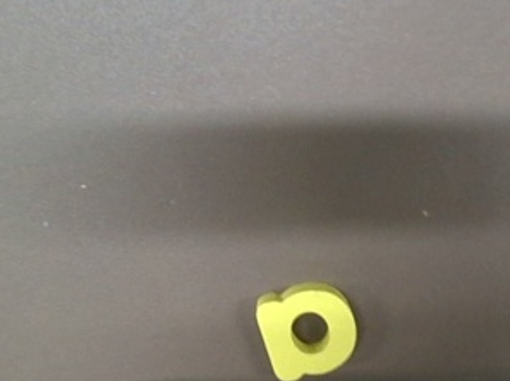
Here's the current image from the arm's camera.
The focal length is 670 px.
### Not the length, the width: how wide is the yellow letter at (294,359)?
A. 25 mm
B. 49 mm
A

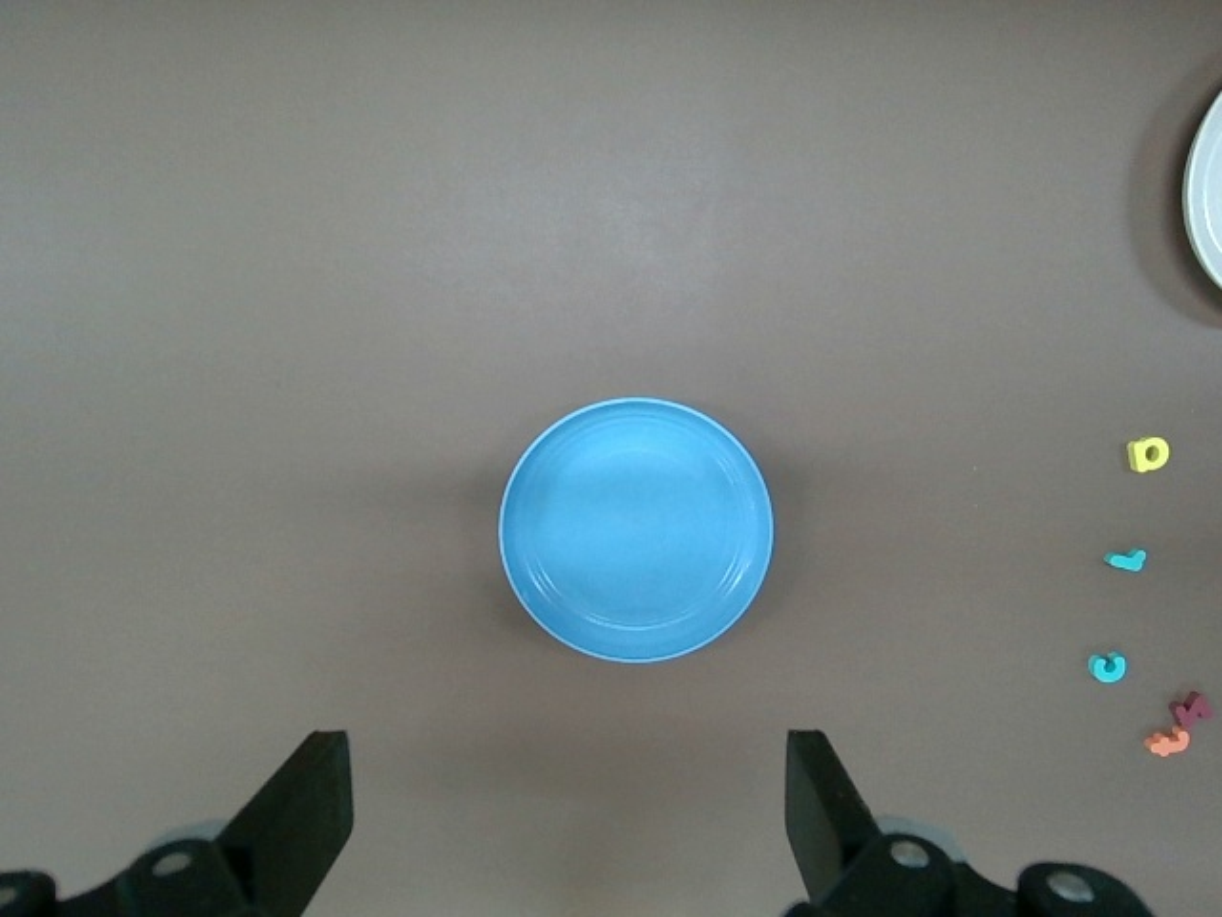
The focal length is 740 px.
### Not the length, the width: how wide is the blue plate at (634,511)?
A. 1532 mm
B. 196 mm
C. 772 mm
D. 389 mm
B

